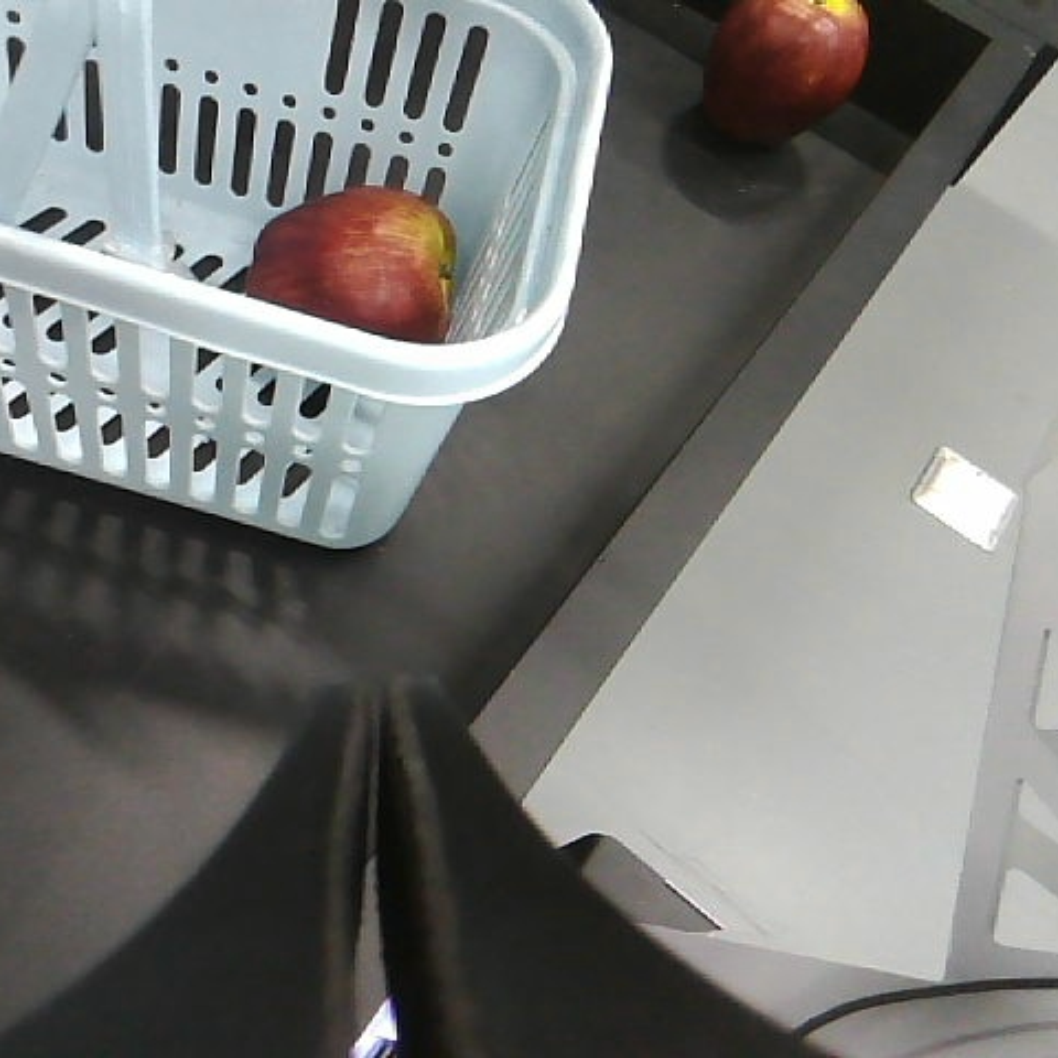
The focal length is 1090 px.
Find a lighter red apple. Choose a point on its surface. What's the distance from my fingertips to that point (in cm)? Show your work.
Where the fingertips would meet: at (380, 756), depth ~ 12.0 cm
Lighter red apple: at (362, 258), depth ~ 39.4 cm
Ahead = object depth - fingertip depth = 39.4 - 12.0 = 27.4 cm
Right of the fingertips ~ -0.6 cm
Down from the fingertips ~ -11.2 cm
Straight-line distance = sqrt(ahead**2 + right**2 + down**2) = sqrt(27.4**2 + (-0.6)**2 + (-11.2)**2) = 29.6 cm
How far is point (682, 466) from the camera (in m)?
0.380
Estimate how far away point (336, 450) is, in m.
0.339
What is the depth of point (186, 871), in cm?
34.4
